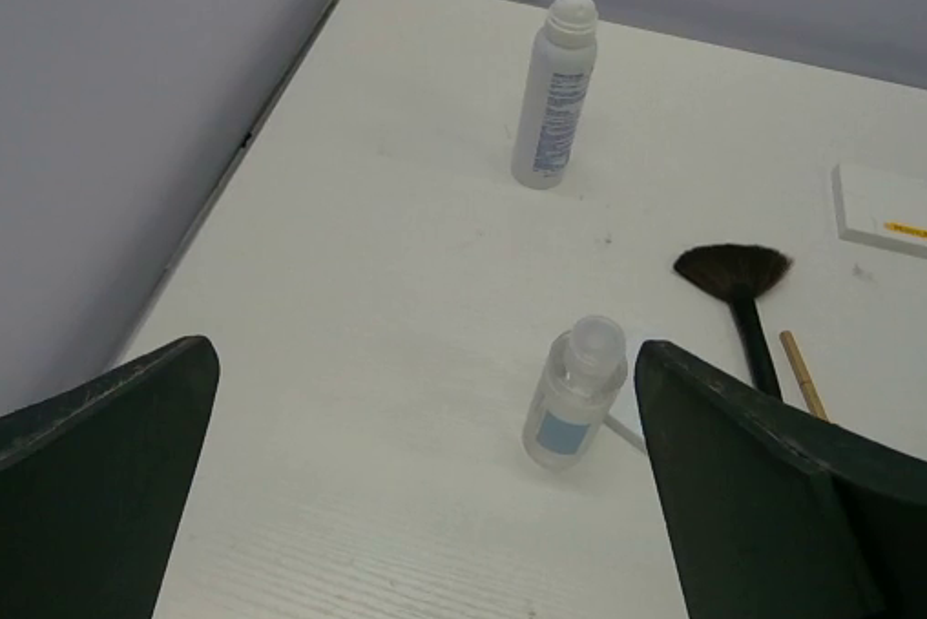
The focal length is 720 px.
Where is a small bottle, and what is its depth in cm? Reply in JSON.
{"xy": [573, 395], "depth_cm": 35.5}
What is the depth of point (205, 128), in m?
0.548
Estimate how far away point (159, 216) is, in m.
0.512
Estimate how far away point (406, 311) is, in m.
0.478
